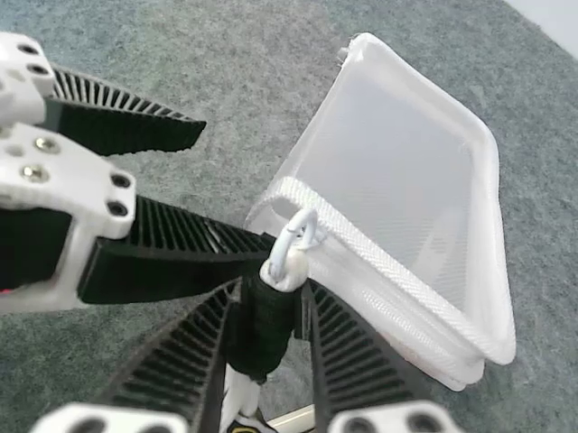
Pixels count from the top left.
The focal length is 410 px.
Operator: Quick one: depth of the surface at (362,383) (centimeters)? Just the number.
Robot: 8.7
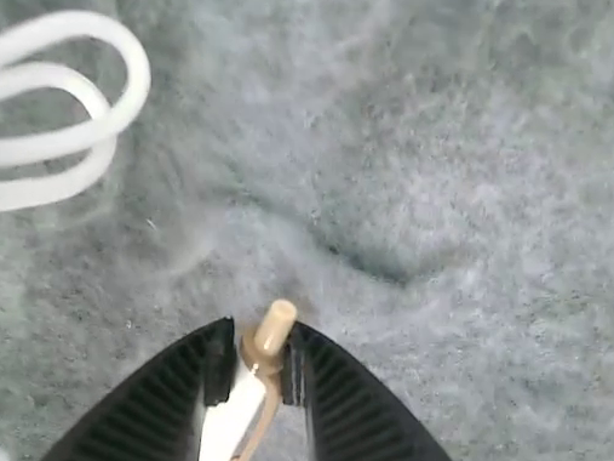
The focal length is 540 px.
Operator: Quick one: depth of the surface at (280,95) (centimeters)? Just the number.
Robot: 16.6
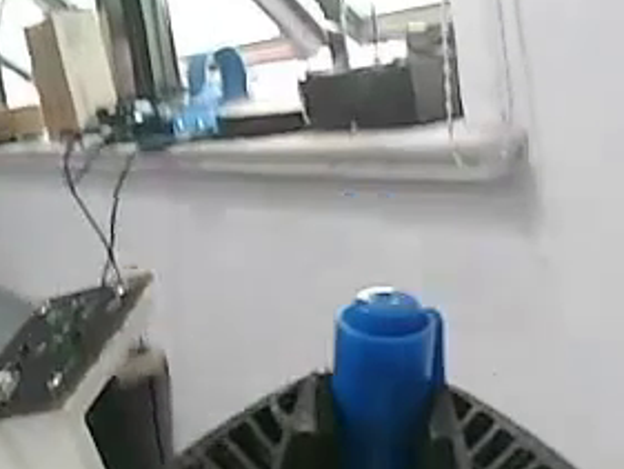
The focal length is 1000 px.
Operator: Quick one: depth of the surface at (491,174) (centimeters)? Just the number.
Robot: 69.9
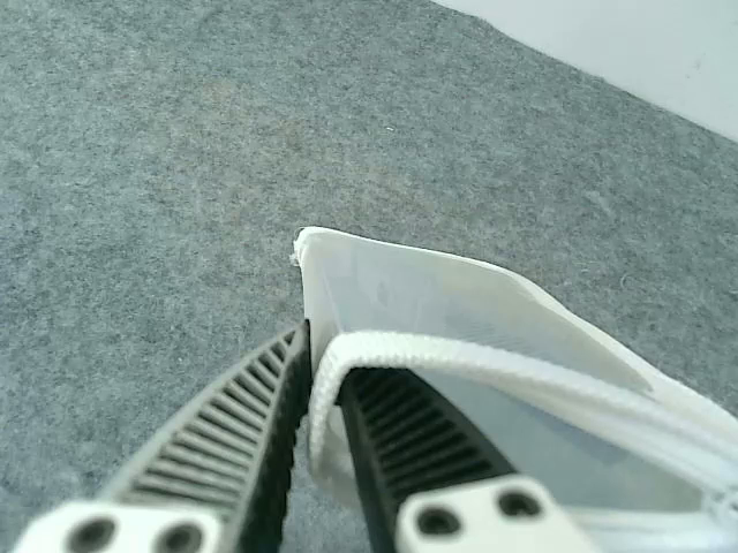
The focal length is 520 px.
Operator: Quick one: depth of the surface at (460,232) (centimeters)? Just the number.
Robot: 38.7
